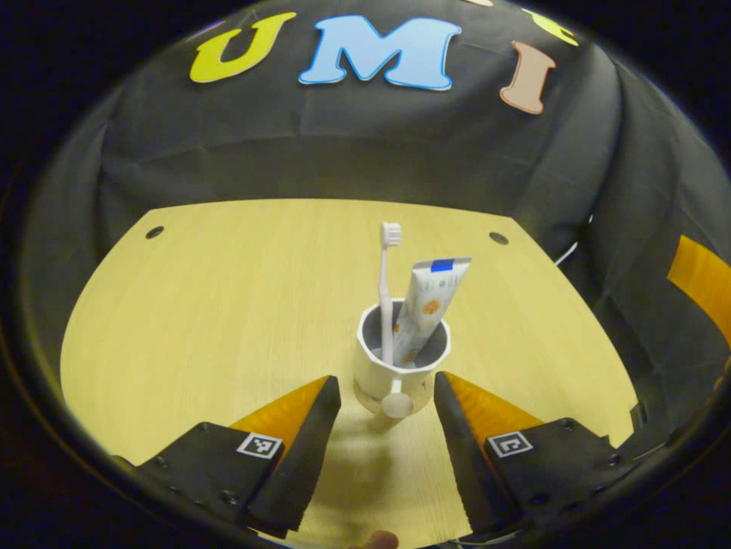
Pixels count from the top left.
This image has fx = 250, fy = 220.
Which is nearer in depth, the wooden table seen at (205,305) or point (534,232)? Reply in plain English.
Of the wooden table seen at (205,305) and point (534,232), the camera is closer to the wooden table seen at (205,305).
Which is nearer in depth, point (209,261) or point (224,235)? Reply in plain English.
Of point (209,261) and point (224,235), the camera is closer to point (209,261).
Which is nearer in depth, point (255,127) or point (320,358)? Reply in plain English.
Of point (255,127) and point (320,358), the camera is closer to point (320,358).
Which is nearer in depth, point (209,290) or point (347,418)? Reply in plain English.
Of point (209,290) and point (347,418), the camera is closer to point (347,418).
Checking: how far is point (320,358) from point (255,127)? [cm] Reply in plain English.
The vector from point (320,358) to point (255,127) has a length of 60.6 cm.
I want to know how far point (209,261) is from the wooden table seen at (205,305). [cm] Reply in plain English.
Point (209,261) and the wooden table seen at (205,305) are 12.2 cm apart.
